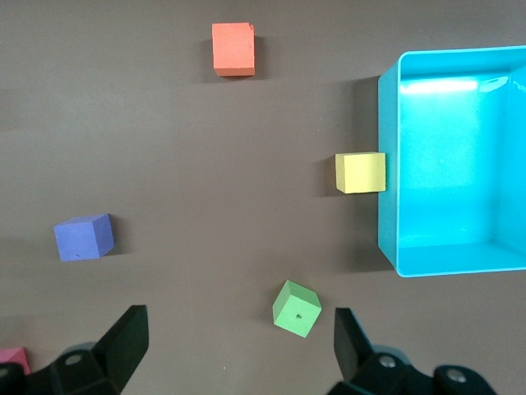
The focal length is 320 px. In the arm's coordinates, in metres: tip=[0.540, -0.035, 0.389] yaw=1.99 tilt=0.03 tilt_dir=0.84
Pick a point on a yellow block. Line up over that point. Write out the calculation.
Yellow block: pixel (360, 172)
Going straight down, the gripper lands at: (253, 201)
Gap right in the picture ≈ 0.164 m
Gap up in the picture ≈ 0.052 m
Picture right, in the arm's axes = (cos(yaw), sin(yaw)) = (cos(1.99), sin(1.99)) = (-0.407, 0.913)
Picture up, in the arm's axes = (-sin(yaw), cos(yaw)) = (-0.913, -0.407)
Move = gap right × picture right + gap up × picture up = 0.164 × (-0.407, 0.913) + 0.052 × (-0.913, -0.407) = (-0.114, 0.129) m
Target = tip + move = (0.540, -0.035) + (-0.114, 0.129) = (0.426, 0.094) m
Distance to move = √((-0.114)² + 0.129²) = 0.172 m
Lined up already (within 0.02 m)? 0.172 ≥ 0.02, so no
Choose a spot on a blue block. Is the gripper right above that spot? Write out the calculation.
Blue block: pixel (85, 238)
Going straight down, the gripper lands at: (253, 201)
Gap right in the picture ≈ -0.266 m
Gap up in the picture ≈ -0.048 m
Picture right, in the arm's axes = (cos(yaw), sin(yaw)) = (cos(1.99), sin(1.99)) = (-0.407, 0.913)
Picture up, in the arm's axes = (-sin(yaw), cos(yaw)) = (-0.913, -0.407)
Move = gap right × picture right + gap up × picture up = -0.266 × (-0.407, 0.913) + (-0.048) × (-0.913, -0.407) = (0.152, -0.223) m
Target = tip + move = (0.540, -0.035) + (0.152, -0.223) = (0.692, -0.258) m
Distance to move = √(0.152² + (-0.223)²) = 0.270 m
Lined up (within 0.02 m)? 0.270 ≥ 0.02, so no
